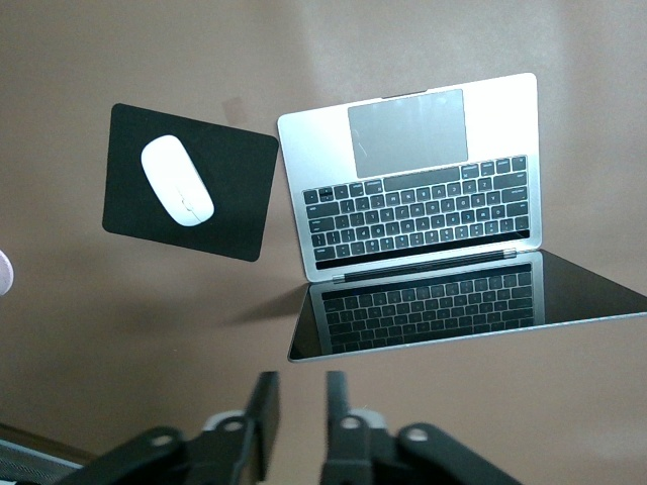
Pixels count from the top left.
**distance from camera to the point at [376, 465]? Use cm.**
Its depth is about 10.1 cm.

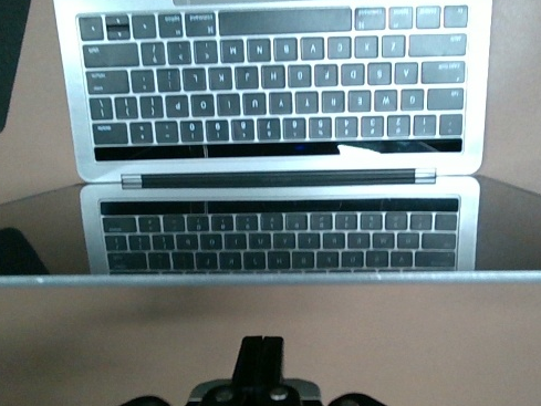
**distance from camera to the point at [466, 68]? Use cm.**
Its depth is about 29.5 cm.

